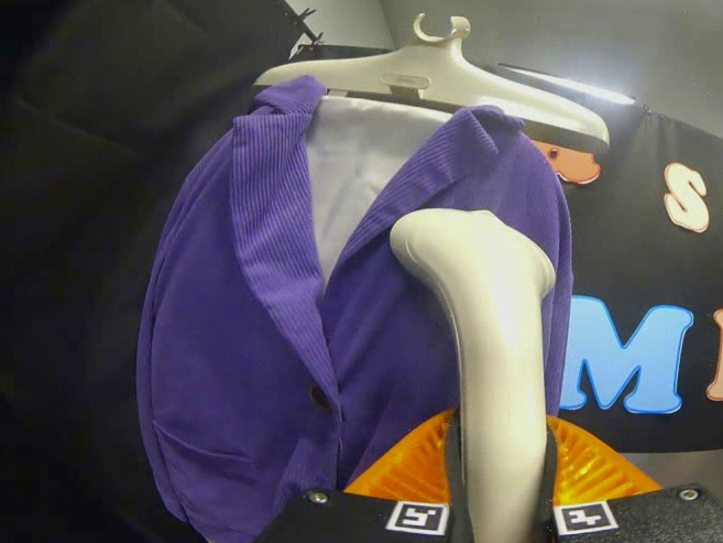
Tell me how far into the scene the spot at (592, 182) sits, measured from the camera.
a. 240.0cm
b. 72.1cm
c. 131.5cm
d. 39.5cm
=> b
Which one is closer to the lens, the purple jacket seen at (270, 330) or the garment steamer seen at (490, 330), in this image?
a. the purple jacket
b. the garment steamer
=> b
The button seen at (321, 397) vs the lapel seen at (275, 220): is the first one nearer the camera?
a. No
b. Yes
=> b
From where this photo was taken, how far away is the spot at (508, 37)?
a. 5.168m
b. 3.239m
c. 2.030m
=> c
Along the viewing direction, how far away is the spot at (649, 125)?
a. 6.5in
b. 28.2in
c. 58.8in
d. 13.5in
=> b
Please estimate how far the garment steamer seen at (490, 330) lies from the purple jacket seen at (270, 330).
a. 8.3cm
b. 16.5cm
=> b
